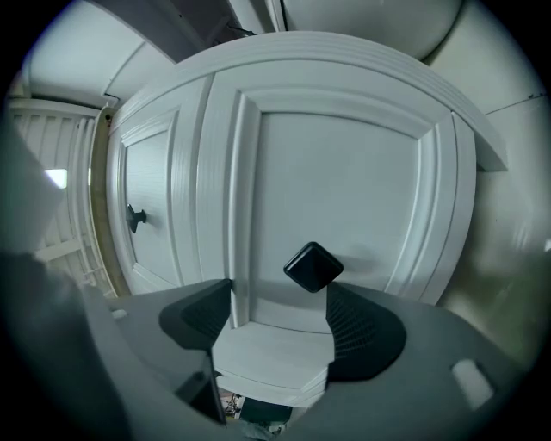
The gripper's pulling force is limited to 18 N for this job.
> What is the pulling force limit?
18 N
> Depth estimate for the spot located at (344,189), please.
7.3 centimeters
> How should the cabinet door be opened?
Grip its knob firmly and pull gently, letting the door swing on its hinges.
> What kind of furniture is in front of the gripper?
A white paneled cabinet
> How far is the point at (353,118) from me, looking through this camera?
6.2 centimeters
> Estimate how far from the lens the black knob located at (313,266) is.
7.8 centimeters
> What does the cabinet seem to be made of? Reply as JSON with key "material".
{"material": "painted wood"}
